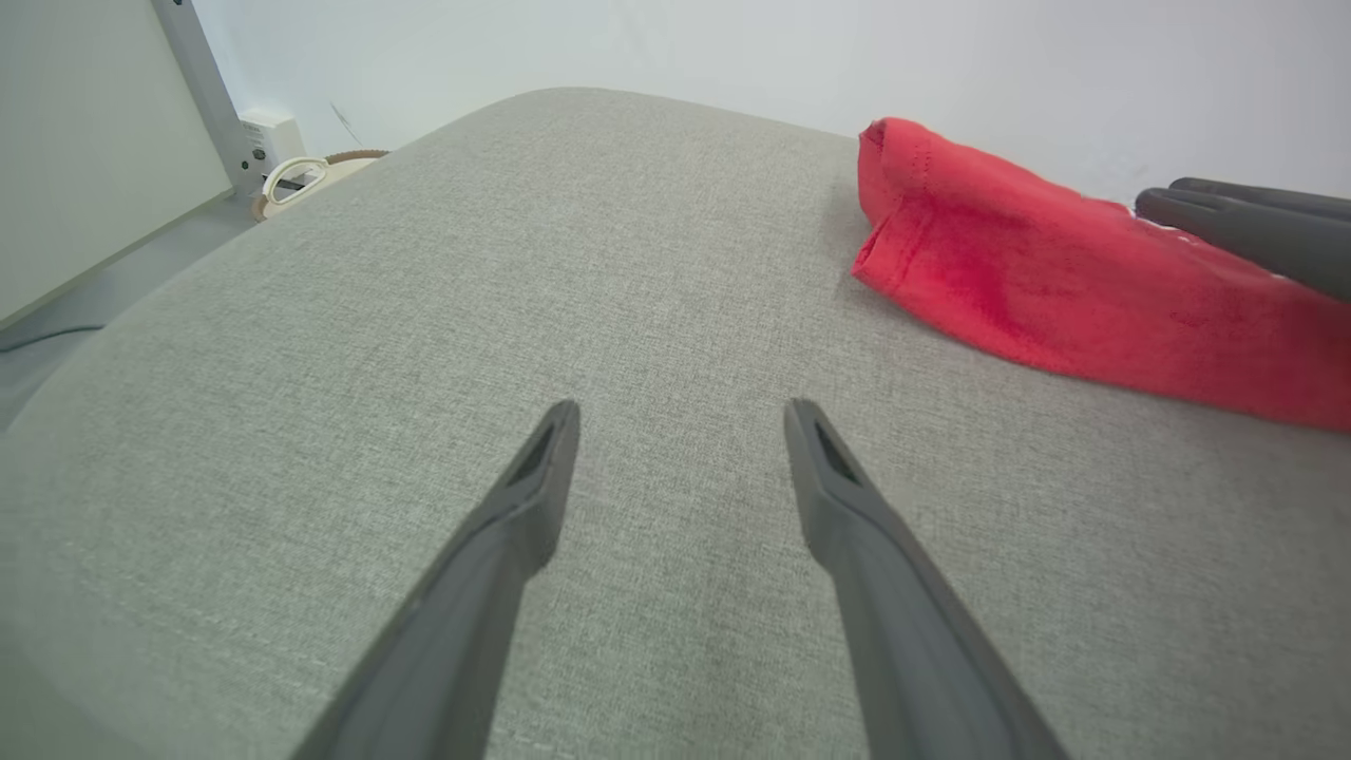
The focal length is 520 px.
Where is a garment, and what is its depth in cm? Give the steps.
Location: (1013, 274)
Endpoints: (1069, 375), (1132, 214)
Span in pixels = sqrt((1132 - 1069)^2 + (375 - 214)^2) = 173 px
True span ≈ 6.7 cm
Distance from the camera = focal length * true span / span in pixels = 520 * 6.7 / 173 = 20.1 cm
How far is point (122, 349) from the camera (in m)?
0.199
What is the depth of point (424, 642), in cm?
6.0
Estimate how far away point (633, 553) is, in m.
0.155
